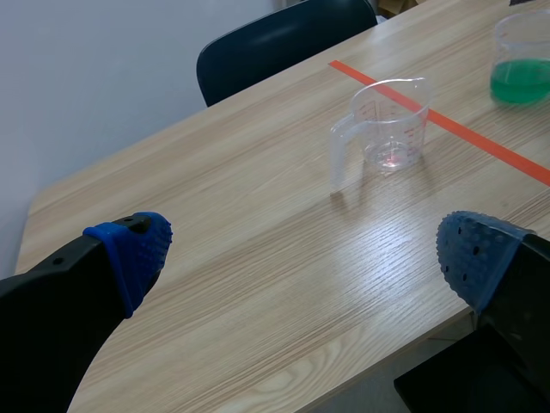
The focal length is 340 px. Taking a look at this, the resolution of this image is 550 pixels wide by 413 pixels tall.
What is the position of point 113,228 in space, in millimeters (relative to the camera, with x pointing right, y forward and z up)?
(-42, 85, -4)

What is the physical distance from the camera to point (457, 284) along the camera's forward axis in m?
0.101

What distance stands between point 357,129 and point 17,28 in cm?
68.8

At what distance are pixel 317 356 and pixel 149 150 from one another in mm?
518

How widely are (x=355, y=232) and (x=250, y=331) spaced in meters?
0.156

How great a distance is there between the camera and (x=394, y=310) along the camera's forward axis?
30.8cm

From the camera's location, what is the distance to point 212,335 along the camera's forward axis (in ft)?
1.129

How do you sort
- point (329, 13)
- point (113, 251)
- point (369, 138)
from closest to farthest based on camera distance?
1. point (113, 251)
2. point (369, 138)
3. point (329, 13)

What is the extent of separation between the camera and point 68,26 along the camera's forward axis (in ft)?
2.405

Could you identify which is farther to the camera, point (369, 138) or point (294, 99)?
point (294, 99)

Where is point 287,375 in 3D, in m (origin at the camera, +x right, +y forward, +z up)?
(0.009, 0.296, -0.143)

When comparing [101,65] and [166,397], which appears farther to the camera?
[101,65]

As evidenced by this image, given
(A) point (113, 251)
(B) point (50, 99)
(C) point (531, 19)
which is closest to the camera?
(A) point (113, 251)

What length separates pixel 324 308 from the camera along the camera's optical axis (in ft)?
1.080

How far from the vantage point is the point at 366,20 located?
2.514 feet

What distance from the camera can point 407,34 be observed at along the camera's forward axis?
0.673 meters

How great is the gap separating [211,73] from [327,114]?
329mm

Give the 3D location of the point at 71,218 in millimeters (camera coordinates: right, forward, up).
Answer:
(-348, 566, -10)

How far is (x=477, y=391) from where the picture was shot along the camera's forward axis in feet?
1.433

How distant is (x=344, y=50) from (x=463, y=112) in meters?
0.333

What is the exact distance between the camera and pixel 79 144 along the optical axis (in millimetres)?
751

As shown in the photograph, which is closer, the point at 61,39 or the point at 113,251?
the point at 113,251

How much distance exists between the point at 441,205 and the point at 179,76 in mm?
974
